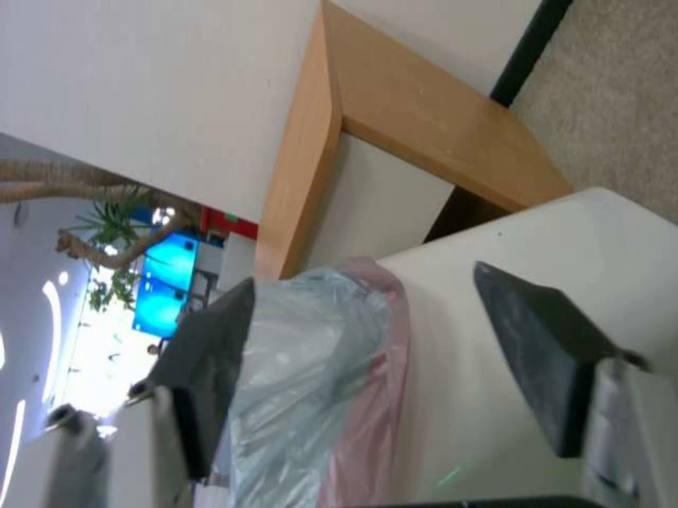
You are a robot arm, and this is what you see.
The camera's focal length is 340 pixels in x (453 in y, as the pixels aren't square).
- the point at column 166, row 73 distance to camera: 64.7cm
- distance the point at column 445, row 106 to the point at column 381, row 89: 13.7cm
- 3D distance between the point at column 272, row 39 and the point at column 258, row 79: 6.5cm
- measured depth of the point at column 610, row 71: 56.1cm
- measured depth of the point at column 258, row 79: 67.2cm
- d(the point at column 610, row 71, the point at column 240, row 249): 102.4cm
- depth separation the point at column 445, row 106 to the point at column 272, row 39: 11.6cm
